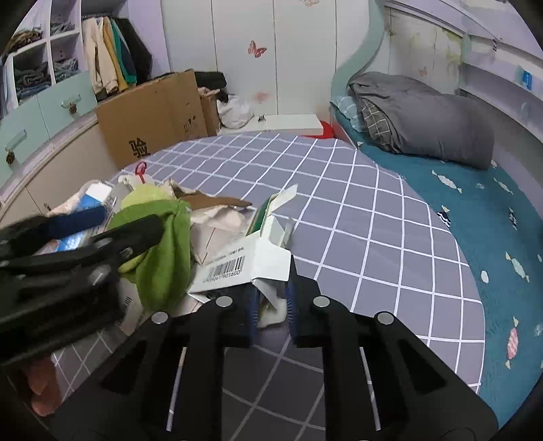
Measured in 3D, the distance from the spot at pixel <317, 184> to the spot at pixel <442, 190> is 72.9 cm.
From the viewpoint, the spot at pixel <220, 99> is farther than the spot at pixel <272, 225> by approximately 102.6 cm.
The photo places the spot at pixel <186, 372> at a depth of 4.2 cm.
The scene depth at the spot at pixel <216, 183> is 24.8 cm.
From where the picture was taken, the spot at pixel <426, 208> is about 18.5 cm away.
Between the spot at pixel <216, 183> and the spot at pixel <426, 208>, the distance is 24.6 cm.
The spot at pixel <317, 184> appears at a camera distance of 23.1 cm.
